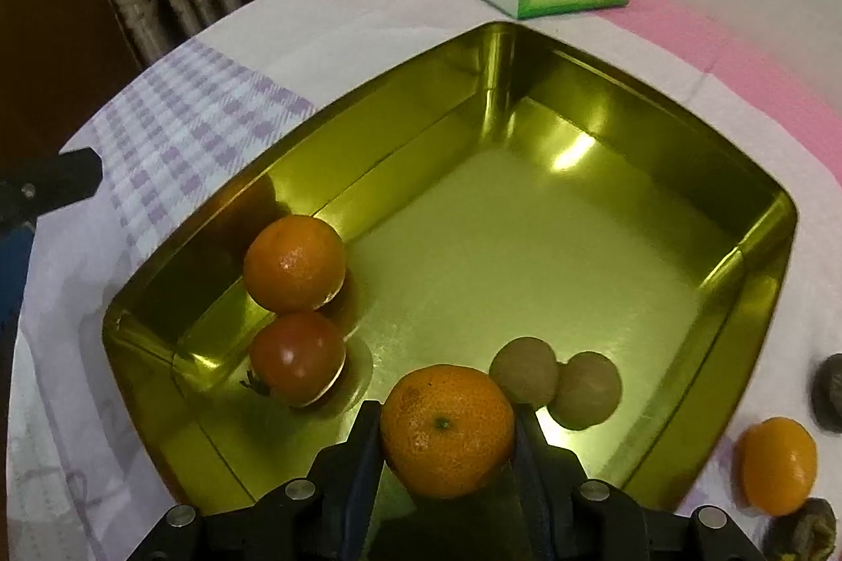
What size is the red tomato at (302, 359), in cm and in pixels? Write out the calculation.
Real size ≈ 3.0 cm
Endpoints: (272, 321), (327, 390)
Size in pixels = √((327 − 272)² + (390 − 321)²) = 88 px
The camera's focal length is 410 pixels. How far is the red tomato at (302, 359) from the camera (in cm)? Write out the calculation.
Distance = focal length × real size / size in pixels = 410 × 3.0 / 88 = 14.0 cm
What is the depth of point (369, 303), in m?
0.164
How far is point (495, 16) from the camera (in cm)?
25.9
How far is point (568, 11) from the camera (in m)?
0.262
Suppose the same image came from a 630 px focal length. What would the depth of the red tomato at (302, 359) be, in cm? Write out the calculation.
Distance = focal length × real size / size in pixels = 630 × 3.0 / 88 = 21.5 cm
